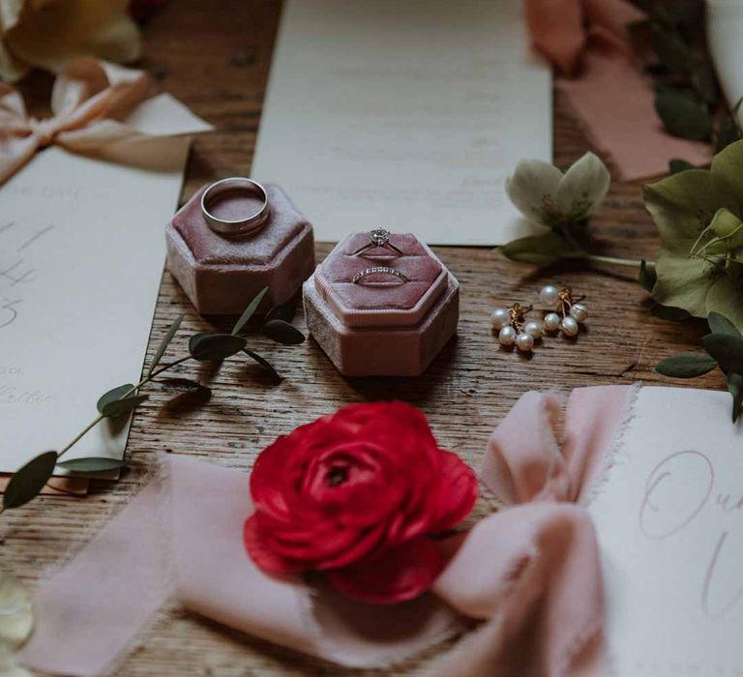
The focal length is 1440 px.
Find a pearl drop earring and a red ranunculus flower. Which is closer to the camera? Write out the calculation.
Pearl drop earring: at (563, 309), depth ≈ 45.8 cm
Red ranunculus flower: at (359, 501), depth ≈ 37.4 cm
Compare the depths: 37.4 < 45.8
Closer: red ranunculus flower
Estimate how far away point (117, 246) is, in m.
0.48
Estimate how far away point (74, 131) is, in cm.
51.3
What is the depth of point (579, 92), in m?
0.53
